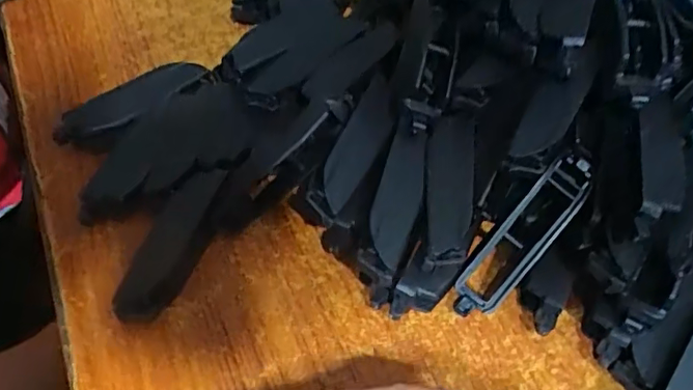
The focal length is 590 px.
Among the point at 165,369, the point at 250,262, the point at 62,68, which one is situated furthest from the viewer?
the point at 62,68

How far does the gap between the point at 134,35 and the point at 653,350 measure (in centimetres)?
28.6

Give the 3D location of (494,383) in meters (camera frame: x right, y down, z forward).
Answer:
(0.054, 0.069, 0.216)

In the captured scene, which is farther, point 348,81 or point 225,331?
point 348,81

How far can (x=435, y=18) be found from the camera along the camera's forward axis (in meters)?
0.26

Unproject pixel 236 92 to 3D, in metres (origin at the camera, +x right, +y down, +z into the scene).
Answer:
(-0.049, -0.045, 0.263)

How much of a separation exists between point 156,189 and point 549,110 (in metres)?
0.16

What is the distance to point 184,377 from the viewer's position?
21.4cm

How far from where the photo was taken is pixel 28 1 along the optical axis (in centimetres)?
33.1

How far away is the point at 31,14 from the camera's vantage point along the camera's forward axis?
327 mm

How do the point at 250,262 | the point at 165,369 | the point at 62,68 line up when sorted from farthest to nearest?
the point at 62,68 > the point at 250,262 > the point at 165,369

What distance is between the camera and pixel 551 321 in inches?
8.71

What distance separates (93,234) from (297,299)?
8.9cm

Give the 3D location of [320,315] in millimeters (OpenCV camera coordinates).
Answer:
(-10, 47, 229)

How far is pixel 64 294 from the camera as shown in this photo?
23.0 cm

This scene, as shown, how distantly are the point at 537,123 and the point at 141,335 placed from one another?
0.552 ft

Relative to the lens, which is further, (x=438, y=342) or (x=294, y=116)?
(x=294, y=116)

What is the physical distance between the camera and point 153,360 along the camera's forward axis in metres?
0.22

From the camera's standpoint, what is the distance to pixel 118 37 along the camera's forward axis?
31.9cm

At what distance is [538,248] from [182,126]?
0.528 feet

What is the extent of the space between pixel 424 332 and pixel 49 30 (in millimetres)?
252

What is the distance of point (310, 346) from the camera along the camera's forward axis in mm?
222
